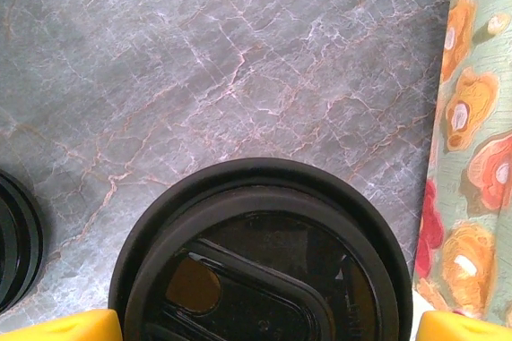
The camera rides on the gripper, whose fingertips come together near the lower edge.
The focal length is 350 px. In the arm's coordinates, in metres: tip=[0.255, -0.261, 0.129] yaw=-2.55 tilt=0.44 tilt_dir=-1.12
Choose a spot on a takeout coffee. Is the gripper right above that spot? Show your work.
Takeout coffee: pixel (259, 286)
Where the gripper would land: (267, 318)
Gap right in the picture: about -0.003 m
Gap up in the picture: about 0.010 m
Picture right, in the arm's axes = (cos(yaw), sin(yaw)) = (cos(-2.55), sin(-2.55)) = (-0.830, -0.558)
Picture up, in the arm's axes = (-sin(yaw), cos(yaw)) = (0.558, -0.830)
Move = gap right * picture right + gap up * picture up = -0.003 * (-0.830, -0.558) + 0.010 * (0.558, -0.830) = (0.008, -0.007) m
Target = tip + move = (0.255, -0.261) + (0.008, -0.007) = (0.263, -0.268) m
Length of the move = sqrt(0.008^2 + (-0.007)^2) = 0.011 m
Lined up (within 0.02 m)? 0.011 < 0.02, so yes
